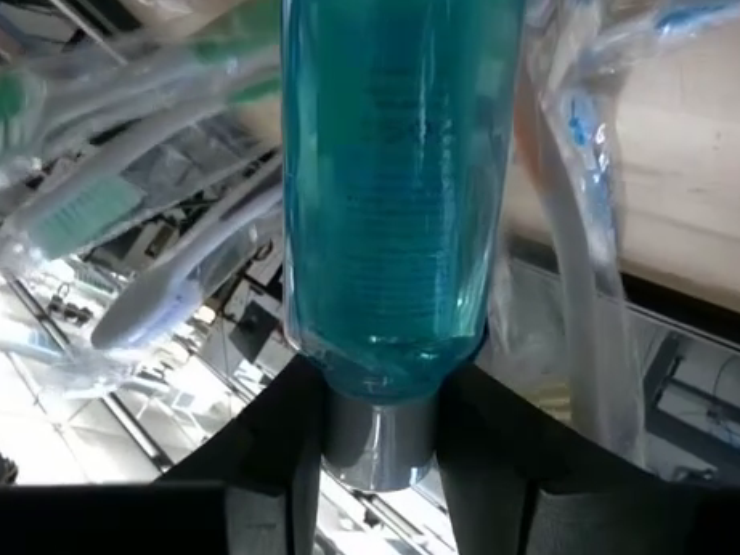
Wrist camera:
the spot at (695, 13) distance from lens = 17.5 cm
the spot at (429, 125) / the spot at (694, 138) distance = 20.5 cm
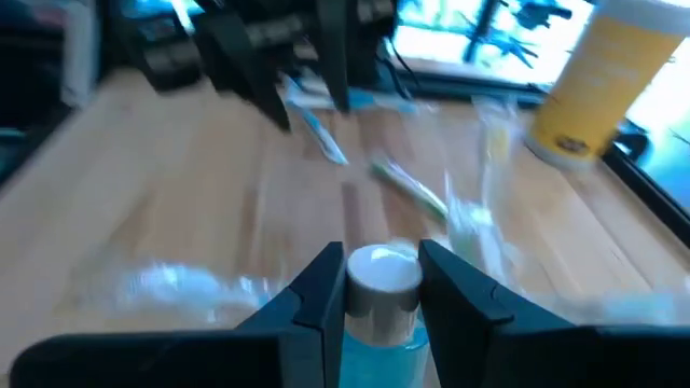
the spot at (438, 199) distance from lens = 39.0 cm
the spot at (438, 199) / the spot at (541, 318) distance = 33.6 cm
